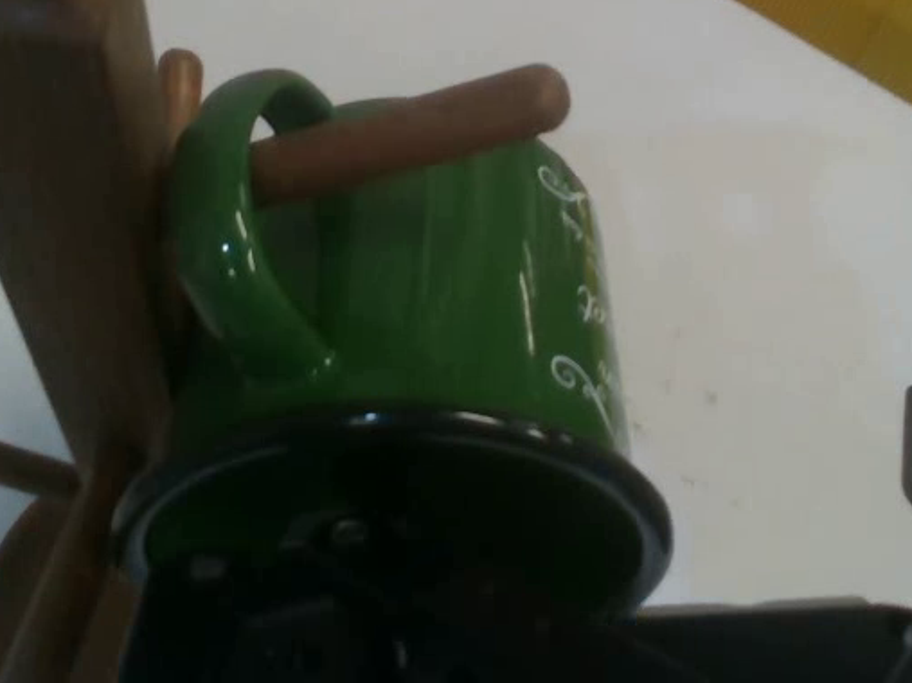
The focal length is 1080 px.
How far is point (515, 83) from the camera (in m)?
0.15
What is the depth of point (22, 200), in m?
0.14
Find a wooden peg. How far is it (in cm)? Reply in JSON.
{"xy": [411, 135], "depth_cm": 14.8}
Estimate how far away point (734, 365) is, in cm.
47.3
